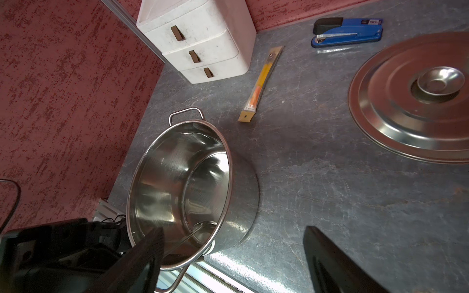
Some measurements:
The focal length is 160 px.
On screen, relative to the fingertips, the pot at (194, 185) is higher.
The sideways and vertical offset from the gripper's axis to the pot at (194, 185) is 11.3 cm to the left and 23.2 cm down.
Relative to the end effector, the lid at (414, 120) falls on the right.
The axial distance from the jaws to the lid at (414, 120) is 23.0 cm.
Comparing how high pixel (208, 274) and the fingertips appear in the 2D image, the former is lower.
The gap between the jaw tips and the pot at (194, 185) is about 41.2 cm.
